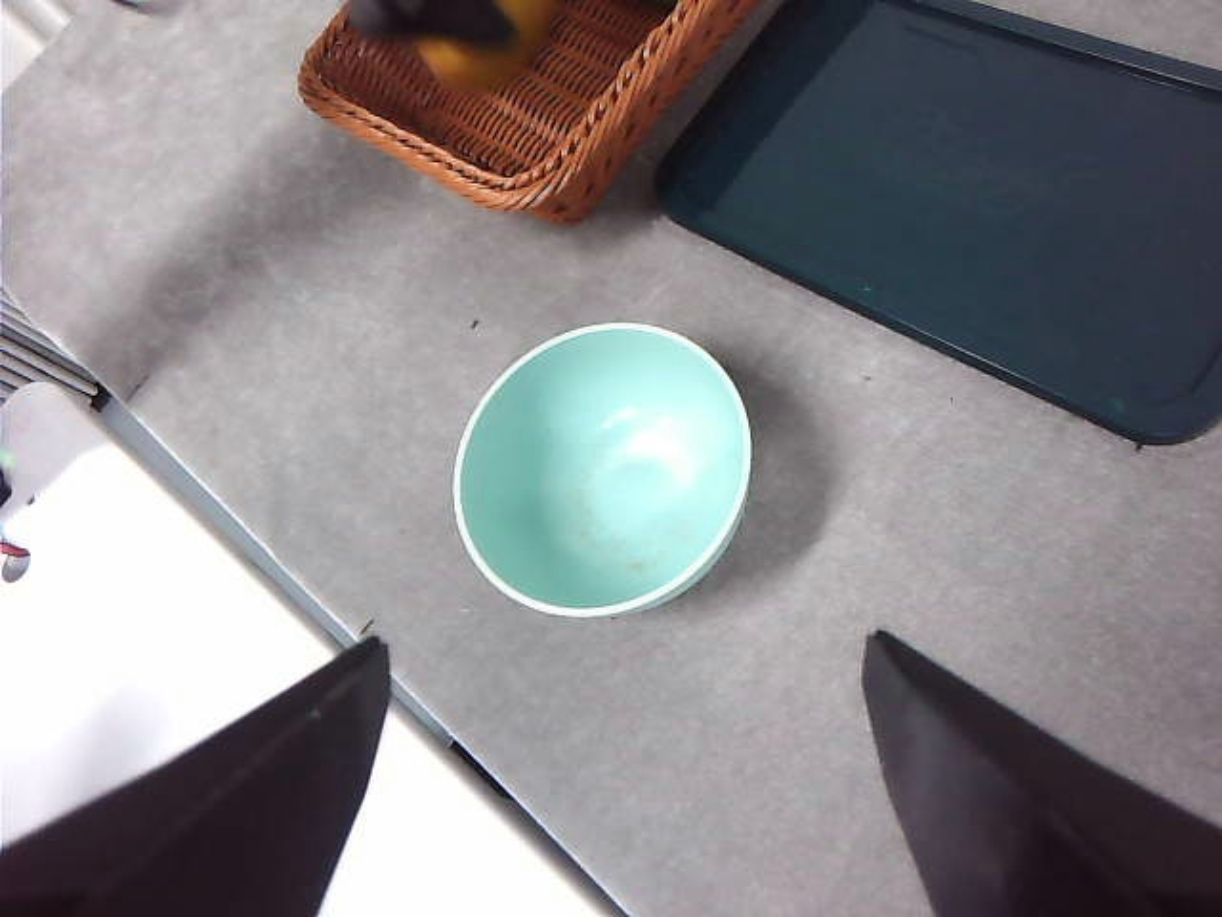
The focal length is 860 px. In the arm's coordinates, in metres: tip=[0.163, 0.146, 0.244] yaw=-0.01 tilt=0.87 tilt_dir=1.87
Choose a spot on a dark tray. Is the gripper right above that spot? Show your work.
Dark tray: pixel (972, 193)
Where the gripper would land: (828, 791)
Offset right in the picture ≈ 0.085 m
Offset up in the picture ≈ 0.243 m
Picture right, in the arm's axes = (cos(yaw), sin(yaw)) = (cos(-0.01), sin(-0.01)) = (1.000, -0.010)
Picture up, in the arm's axes = (-sin(yaw), cos(yaw)) = (0.010, 1.000)
Move = offset right × picture right + offset up × picture up = 0.085 × (1.000, -0.010) + 0.243 × (0.010, 1.000) = (0.087, 0.242) m
Goal = tip + move = (0.163, 0.146) + (0.087, 0.242) = (0.250, 0.388) m
Length of the move = √(0.087² + 0.242²) = 0.257 m
Lined up (within 0.02 m)? 0.257 ≥ 0.02, so no
